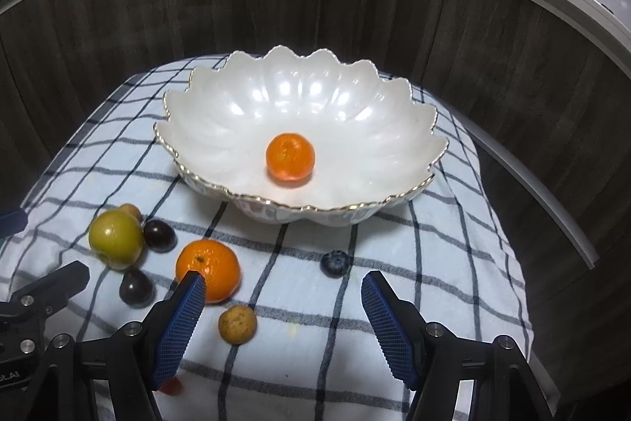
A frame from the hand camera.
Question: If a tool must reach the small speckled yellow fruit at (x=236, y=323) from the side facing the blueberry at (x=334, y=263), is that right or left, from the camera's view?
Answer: right

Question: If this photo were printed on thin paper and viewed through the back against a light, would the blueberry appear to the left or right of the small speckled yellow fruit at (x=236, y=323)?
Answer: left

